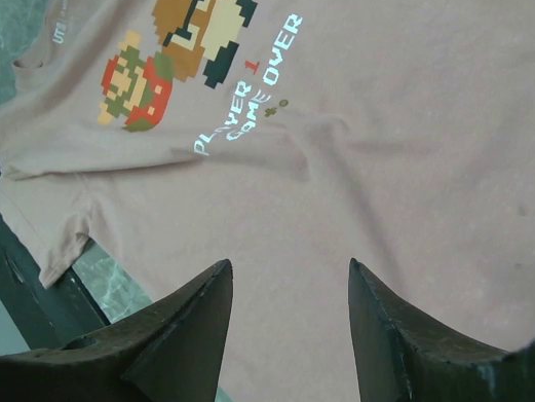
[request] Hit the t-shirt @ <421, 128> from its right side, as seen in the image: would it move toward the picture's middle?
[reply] Yes.
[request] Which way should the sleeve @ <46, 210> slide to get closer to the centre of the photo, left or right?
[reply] Right.
